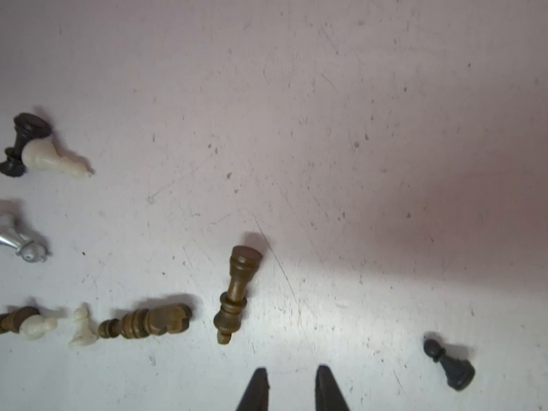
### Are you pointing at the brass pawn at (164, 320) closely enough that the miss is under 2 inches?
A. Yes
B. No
B

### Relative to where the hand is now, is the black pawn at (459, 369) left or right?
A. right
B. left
A

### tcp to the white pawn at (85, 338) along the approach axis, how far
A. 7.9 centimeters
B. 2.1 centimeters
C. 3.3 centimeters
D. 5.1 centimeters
A

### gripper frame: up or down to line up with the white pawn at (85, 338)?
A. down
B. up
A

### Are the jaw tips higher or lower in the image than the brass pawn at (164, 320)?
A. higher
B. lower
B

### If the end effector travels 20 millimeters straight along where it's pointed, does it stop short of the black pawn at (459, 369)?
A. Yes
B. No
A

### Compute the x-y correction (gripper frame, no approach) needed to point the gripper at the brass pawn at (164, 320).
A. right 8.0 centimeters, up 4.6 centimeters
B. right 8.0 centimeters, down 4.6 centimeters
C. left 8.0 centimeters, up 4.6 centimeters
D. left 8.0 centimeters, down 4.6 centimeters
D

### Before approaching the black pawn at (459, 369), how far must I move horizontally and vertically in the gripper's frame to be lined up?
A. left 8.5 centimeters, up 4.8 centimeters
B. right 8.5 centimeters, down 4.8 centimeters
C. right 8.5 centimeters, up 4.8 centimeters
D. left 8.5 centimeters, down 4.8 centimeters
B

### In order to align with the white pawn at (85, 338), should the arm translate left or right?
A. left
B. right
A

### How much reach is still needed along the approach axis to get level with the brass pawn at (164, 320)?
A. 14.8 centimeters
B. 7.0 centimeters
B

